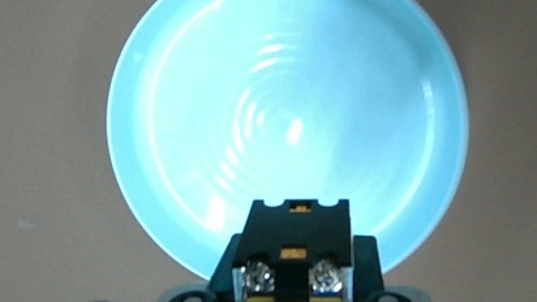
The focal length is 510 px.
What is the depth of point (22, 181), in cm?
28.5
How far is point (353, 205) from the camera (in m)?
0.282
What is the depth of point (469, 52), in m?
0.274
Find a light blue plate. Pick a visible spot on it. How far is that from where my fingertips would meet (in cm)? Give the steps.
Where the fingertips would meet: at (302, 281), depth ≈ 16.4 cm
Light blue plate: at (284, 74), depth ≈ 27.0 cm
Forward = object depth - fingertip depth = 27.0 - 16.4 = 10.6 cm
Right of the fingertips ≈ -1.6 cm
Down from the fingertips ≈ -7.0 cm
Straight-line distance = sqrt(forward^2 + right^2 + down^2) = sqrt(10.6^2 + (-1.6)^2 + (-7.0)^2) = 12.8 cm
